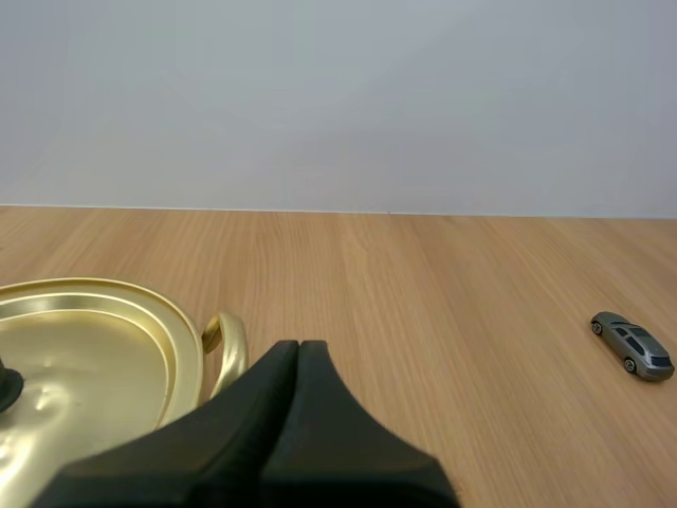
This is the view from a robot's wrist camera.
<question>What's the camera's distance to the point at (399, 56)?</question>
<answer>398 mm</answer>
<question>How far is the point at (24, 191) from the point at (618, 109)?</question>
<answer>655 mm</answer>
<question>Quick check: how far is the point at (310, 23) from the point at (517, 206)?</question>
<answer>320 mm</answer>
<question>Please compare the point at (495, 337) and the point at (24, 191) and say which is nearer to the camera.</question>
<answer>The point at (495, 337)</answer>
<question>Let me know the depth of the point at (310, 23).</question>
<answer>373 mm</answer>
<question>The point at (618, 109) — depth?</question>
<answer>450 mm</answer>
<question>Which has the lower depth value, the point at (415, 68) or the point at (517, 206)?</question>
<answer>The point at (415, 68)</answer>
